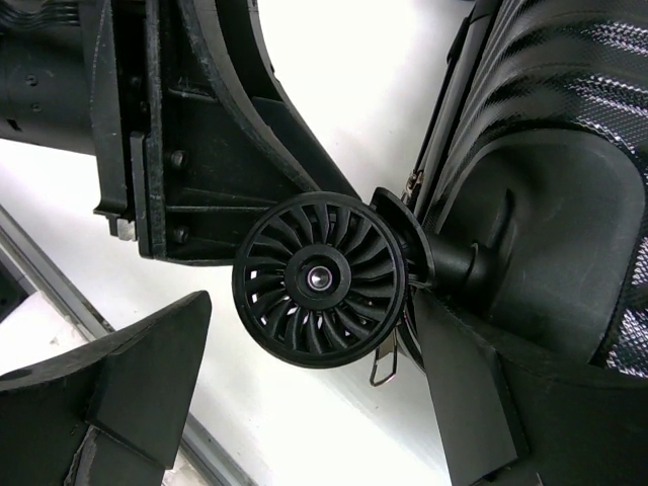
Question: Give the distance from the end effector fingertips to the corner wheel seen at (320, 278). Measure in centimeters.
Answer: 2.4 centimeters.

